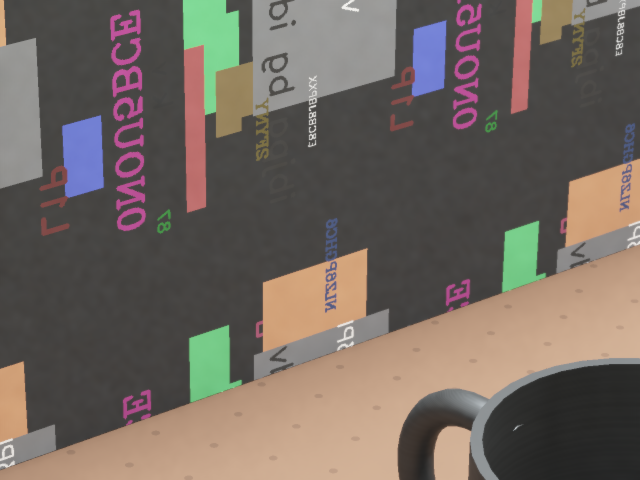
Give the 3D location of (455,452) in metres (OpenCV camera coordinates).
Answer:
(0.042, 0.065, 0.751)

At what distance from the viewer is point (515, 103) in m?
0.81

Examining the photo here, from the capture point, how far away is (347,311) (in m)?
0.80

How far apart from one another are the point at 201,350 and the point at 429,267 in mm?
90

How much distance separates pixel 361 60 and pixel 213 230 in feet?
0.23

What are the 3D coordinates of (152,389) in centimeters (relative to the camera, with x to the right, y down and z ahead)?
(-5.2, 4.7, 76.3)

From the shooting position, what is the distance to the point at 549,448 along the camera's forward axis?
0.64 meters

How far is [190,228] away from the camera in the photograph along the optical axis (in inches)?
29.38

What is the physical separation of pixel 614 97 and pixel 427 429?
0.22 m

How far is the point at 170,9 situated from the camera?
71.0 cm

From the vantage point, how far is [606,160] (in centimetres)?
84.5

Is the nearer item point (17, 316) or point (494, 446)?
point (494, 446)

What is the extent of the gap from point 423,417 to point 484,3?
0.597ft

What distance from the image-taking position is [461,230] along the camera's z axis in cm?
81.6

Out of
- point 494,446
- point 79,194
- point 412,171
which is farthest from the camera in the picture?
point 412,171

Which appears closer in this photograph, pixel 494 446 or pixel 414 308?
pixel 494 446

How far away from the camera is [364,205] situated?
30.93 inches

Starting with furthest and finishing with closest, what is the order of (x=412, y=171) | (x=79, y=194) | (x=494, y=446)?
1. (x=412, y=171)
2. (x=79, y=194)
3. (x=494, y=446)

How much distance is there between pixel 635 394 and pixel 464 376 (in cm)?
15.3

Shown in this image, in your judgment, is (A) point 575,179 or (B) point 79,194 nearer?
(B) point 79,194

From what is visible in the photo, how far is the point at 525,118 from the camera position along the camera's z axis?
0.81m

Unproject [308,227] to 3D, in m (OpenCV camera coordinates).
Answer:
(-0.004, -0.004, 0.775)

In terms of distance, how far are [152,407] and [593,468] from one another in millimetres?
169
